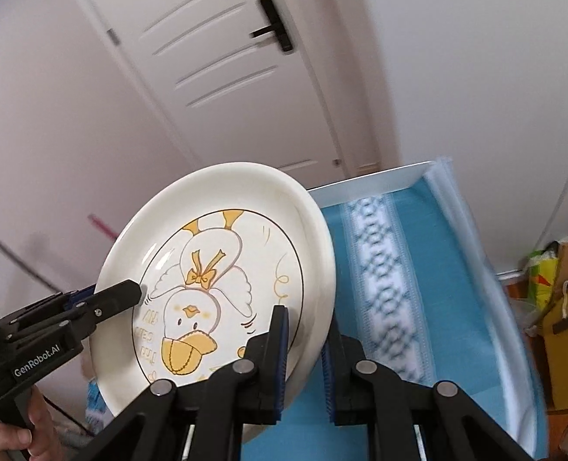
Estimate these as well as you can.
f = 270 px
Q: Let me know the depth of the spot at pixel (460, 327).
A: 234 millimeters
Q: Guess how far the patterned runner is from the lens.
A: 304 millimeters
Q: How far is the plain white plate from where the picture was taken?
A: No plain white plate in view, so I can't say.
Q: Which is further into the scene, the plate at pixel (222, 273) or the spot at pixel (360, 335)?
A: The spot at pixel (360, 335)
